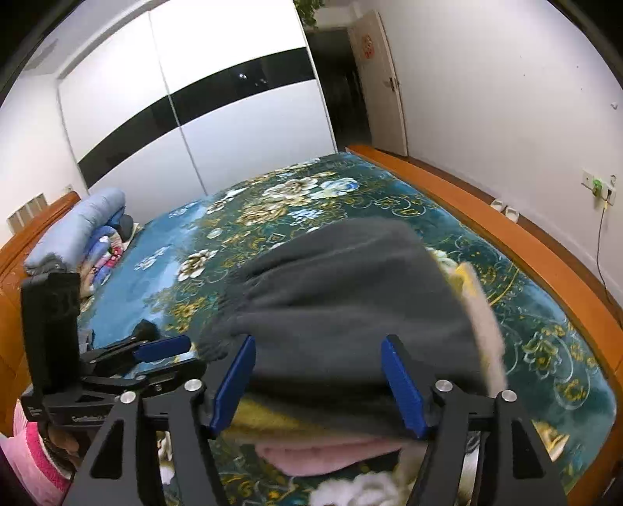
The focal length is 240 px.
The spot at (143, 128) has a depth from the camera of 116 cm.
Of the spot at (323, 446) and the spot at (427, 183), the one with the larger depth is the spot at (427, 183).
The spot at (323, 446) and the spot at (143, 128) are 201 cm apart.
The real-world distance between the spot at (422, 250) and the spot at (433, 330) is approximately 8 cm.
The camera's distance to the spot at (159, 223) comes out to 127 cm.
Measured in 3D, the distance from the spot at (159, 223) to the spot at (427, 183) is 149 cm.
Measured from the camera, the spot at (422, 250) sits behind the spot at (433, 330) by 6 cm.
